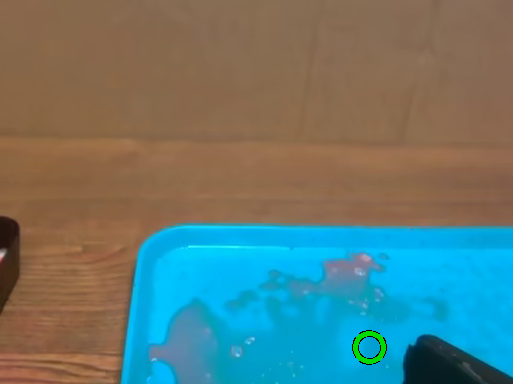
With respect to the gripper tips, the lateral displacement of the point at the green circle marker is 121 millimetres to the right.
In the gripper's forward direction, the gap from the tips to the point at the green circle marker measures 155 millimetres.
